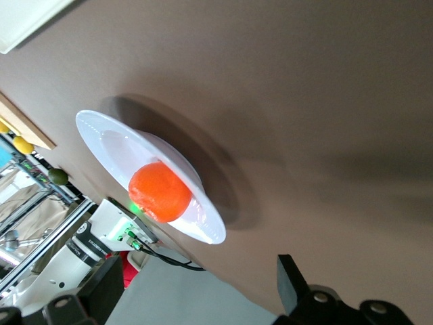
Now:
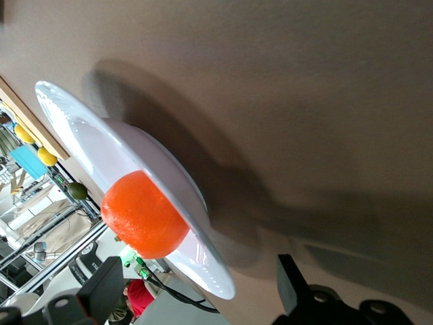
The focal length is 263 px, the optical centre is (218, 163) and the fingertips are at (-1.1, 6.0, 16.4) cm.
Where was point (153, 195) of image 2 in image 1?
[169, 177]
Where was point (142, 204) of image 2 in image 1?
[161, 184]
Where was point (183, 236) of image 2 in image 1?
[187, 205]
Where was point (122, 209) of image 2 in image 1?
[147, 189]
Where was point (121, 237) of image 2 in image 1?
[147, 209]
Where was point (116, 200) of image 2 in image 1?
[142, 184]
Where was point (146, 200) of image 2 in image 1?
[164, 181]
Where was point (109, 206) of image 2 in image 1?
[138, 189]
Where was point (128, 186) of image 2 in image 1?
[150, 173]
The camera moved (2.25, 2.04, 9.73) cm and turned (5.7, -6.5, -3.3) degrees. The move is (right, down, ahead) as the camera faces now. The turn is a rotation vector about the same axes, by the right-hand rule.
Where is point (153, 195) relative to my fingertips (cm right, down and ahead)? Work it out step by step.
Same point in image 1: (169, 177)
Lens distortion: small
With the camera's turn undone = (169, 177) rotated by (-5.7, 6.5, 3.3) degrees = (198, 201)
Disparity in x = 198 - 153 = 45 px
Pixels from centre = 198 - 218 = -20 px
Depth = (focal length × move right - pixels from centre × move ahead) / disparity = (263 × 2.25 - (-20) × 9.73) / 45 = (591.75 - (-194.6)) / 45 = 786.35 / 45 = 17.5 cm
Right of the camera = (x - centre x) × depth / focal length = (153 - 218) × 17.5 / 263 = -4.3 cm
Down from the camera = (y - centre y) × depth / focal length = (195 - 163) × 17.5 / 263 = 2.1 cm
From the fingertips = (right, down, depth) - fingertips = (-4.3, 2.1, 17.5) - (-1.1, 6.0, 16.4) = (-3.2, -3.9, 1.1) cm
Between the fingers? no
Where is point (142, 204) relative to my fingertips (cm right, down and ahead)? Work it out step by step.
Same point in image 1: (161, 184)
Lens distortion: small
With the camera's turn undone = (161, 184) rotated by (-5.7, 6.5, 3.3) degrees = (189, 208)
Disparity in x = 189 - 142 = 47 px
Pixels from centre = 189 - 218 = -29 px
Depth = (focal length × move right - pixels from centre × move ahead) / disparity = (263 × 2.25 - (-29) × 9.73) / 47 = (591.75 - (-282.17)) / 47 = 873.92 / 47 = 18.6 cm
Right of the camera = (x - centre x) × depth / focal length = (142 - 218) × 18.6 / 263 = -5.4 cm
Down from the camera = (y - centre y) × depth / focal length = (204 - 163) × 18.6 / 263 = 2.9 cm
From the fingertips = (right, down, depth) - fingertips = (-5.4, 2.9, 18.6) - (-1.1, 6.0, 16.4) = (-4.3, -3.1, 2.2) cm
Between the fingers? no
